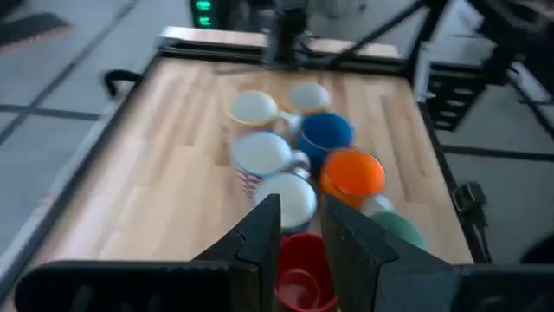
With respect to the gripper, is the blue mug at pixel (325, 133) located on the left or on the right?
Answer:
Going by the photo, right.
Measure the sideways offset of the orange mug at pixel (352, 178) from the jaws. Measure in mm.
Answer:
I'd say 93 mm to the right.
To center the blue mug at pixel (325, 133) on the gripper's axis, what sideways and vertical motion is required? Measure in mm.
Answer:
It's 68 mm to the right and 67 mm down.
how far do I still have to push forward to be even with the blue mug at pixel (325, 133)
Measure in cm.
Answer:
Estimated 36 cm.
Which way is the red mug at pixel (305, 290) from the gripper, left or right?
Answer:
The answer is right.
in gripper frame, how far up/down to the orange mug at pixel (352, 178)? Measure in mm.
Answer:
The gripper should go 106 mm down.
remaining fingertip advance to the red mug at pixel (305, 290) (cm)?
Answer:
About 17 cm along the axis.
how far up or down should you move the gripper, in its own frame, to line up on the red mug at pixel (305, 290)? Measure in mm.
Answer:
The up/down move of the end effector in its own frame that lines it up with the red mug at pixel (305, 290) is 213 mm down.
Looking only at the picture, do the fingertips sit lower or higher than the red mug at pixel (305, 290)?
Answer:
In the picture, the fingertips appear higher than the red mug at pixel (305, 290).
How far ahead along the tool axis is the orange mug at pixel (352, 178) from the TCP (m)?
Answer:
Looks like 0.26 m.
